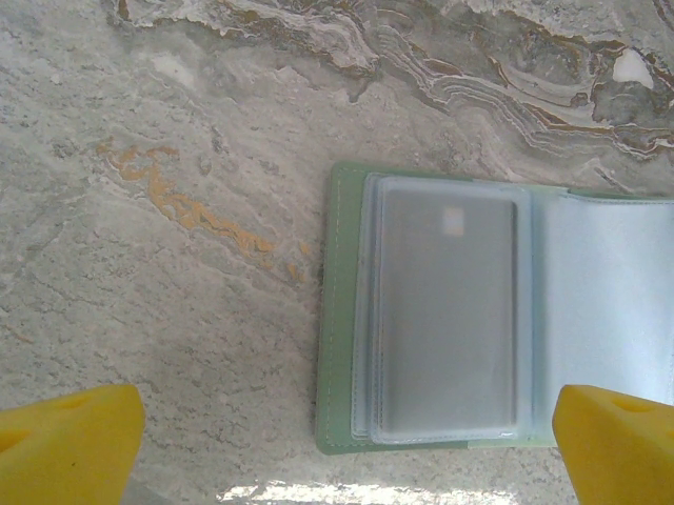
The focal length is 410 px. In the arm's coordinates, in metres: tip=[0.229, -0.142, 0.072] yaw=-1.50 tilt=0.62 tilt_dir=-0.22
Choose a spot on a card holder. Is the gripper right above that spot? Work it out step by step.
Card holder: pixel (442, 317)
Where the gripper would land: (315, 372)
Error right in the image ≈ 0.050 m
Error up in the image ≈ 0.020 m
Image right, in the arm's axes = (cos(yaw), sin(yaw)) = (cos(-1.50), sin(-1.50)) = (0.071, -0.997)
Image up, in the arm's axes = (-sin(yaw), cos(yaw)) = (0.997, 0.071)
Move = error right × image right + error up × image up = 0.050 × (0.071, -0.997) + 0.020 × (0.997, 0.071) = (0.023, -0.048) m
New position = tip + move = (0.229, -0.142) + (0.023, -0.048) = (0.252, -0.190) m
Distance to move = √(0.023² + (-0.048)²) = 0.053 m
Lined up (within 0.02 m)? 0.053 ≥ 0.02, so no
